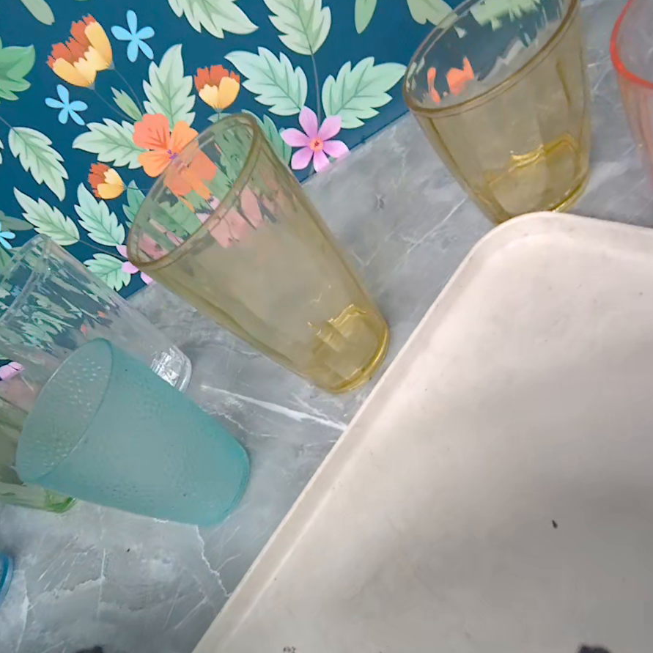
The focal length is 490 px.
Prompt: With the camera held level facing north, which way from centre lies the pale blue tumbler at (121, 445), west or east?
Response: west

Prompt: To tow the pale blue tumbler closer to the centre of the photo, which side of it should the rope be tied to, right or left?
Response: right

